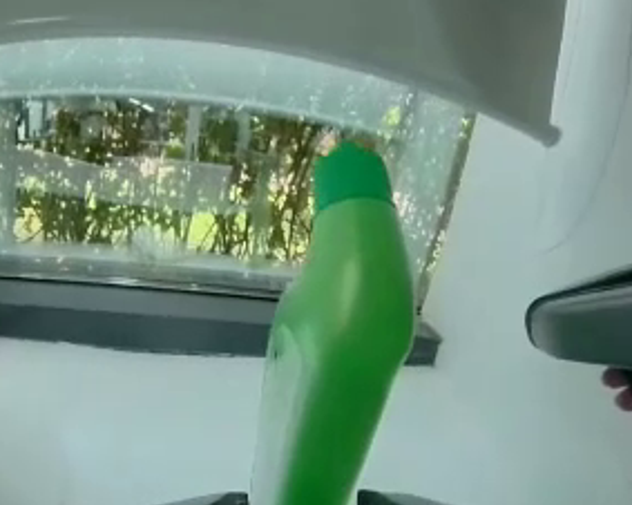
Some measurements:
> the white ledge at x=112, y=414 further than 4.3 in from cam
yep
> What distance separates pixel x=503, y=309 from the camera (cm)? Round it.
About 36 cm from the camera.
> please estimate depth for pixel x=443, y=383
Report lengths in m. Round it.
Estimated at 0.42 m.
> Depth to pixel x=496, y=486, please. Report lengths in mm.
That's 261 mm.
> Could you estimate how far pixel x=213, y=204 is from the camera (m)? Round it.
Roughly 0.60 m from the viewpoint.
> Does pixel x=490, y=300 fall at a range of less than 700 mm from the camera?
yep
